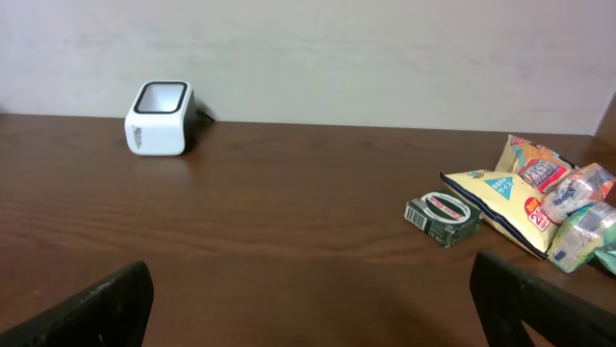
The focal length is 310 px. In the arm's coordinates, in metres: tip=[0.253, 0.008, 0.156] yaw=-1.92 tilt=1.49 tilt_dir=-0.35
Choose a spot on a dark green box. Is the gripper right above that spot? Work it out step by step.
Dark green box: pixel (448, 220)
Spot straight below the gripper: below the picture
Offset right in the picture ≈ 0.159 m
Offset up in the picture ≈ 0.210 m
Picture right, in the arm's axes = (cos(yaw), sin(yaw)) = (cos(-1.92), sin(-1.92)) = (-0.342, -0.940)
Picture up, in the arm's axes = (-sin(yaw), cos(yaw)) = (0.940, -0.342)
Move = offset right × picture right + offset up × picture up = 0.159 × (-0.342, -0.940) + 0.210 × (0.940, -0.342) = (0.143, -0.221) m
Goal = tip + move = (0.253, 0.008) + (0.143, -0.221) = (0.396, -0.213) m
Distance to move = √(0.143² + (-0.221)²) = 0.263 m
Lined up (within 0.02 m)? 0.263 ≥ 0.02, so no
